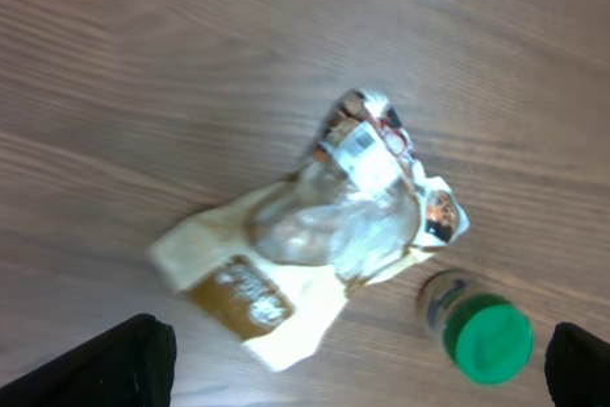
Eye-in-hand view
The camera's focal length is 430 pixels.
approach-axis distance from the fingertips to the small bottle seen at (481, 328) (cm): 17.2
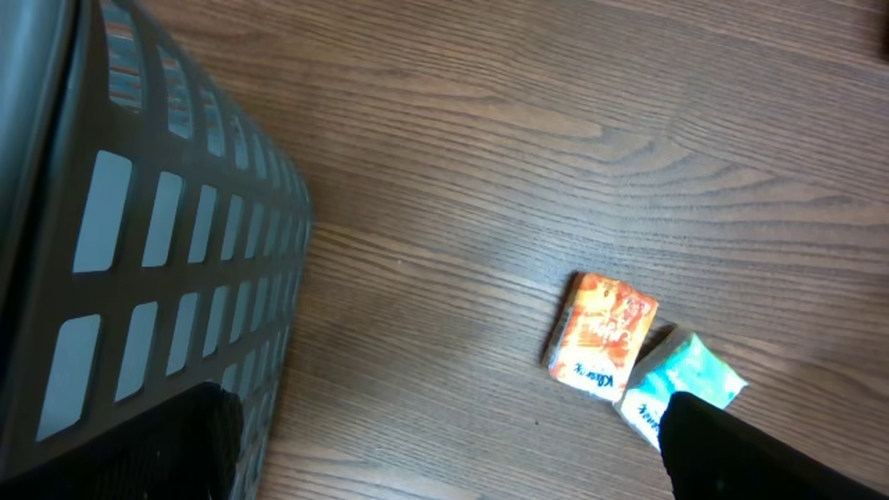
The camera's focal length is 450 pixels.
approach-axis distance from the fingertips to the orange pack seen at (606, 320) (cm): 18.2
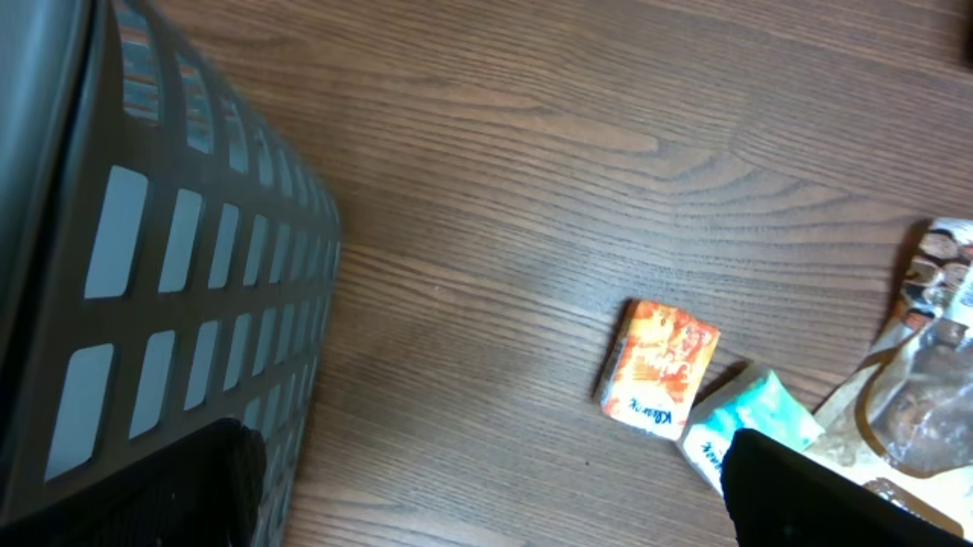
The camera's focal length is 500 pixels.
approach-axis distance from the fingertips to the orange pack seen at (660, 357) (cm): 18.0
